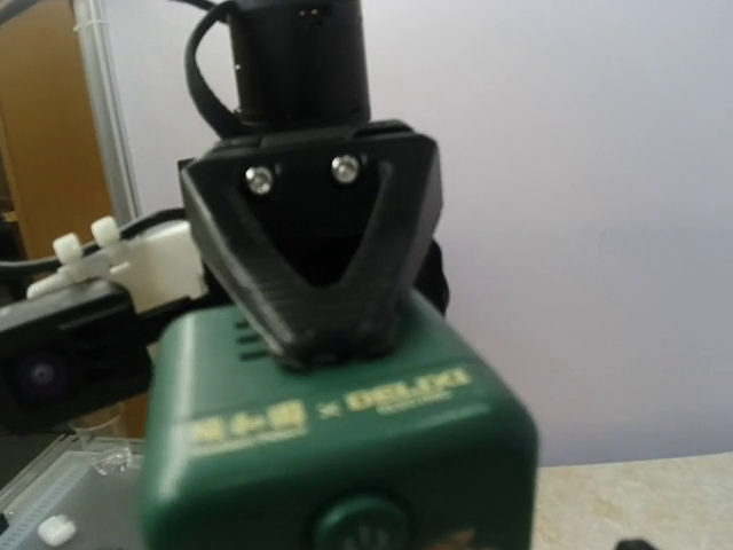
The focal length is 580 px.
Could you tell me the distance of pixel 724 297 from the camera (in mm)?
681

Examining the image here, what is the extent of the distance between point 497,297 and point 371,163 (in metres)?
0.62

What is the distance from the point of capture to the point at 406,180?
13.2 cm

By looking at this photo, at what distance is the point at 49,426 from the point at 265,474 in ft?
0.42

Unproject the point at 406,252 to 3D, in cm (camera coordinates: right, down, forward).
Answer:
(0.8, -0.4, 10.9)

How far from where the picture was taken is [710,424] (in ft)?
2.41

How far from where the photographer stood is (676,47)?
60.4 centimetres

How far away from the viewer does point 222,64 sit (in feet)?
2.35

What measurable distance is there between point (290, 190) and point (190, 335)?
2.03 inches

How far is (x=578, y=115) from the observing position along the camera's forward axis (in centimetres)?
64.8

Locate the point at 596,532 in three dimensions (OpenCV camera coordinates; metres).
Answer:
(0.270, 0.295, 0.612)

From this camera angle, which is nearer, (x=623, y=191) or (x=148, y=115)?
(x=623, y=191)

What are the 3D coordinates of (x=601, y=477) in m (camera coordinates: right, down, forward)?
(0.312, 0.262, 0.703)

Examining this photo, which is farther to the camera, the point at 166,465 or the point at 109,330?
the point at 109,330

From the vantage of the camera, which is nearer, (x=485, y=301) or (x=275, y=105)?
(x=275, y=105)

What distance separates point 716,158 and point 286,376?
72.0cm

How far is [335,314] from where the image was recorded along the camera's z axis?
9.1 cm

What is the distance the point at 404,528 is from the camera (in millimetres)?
68

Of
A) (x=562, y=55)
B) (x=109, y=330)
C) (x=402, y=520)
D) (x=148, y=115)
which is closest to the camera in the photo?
(x=402, y=520)

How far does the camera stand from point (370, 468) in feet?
0.22

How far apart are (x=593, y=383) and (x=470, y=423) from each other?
749 millimetres

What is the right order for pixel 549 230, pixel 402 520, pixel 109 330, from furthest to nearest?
pixel 549 230
pixel 109 330
pixel 402 520

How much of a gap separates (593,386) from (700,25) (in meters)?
0.47
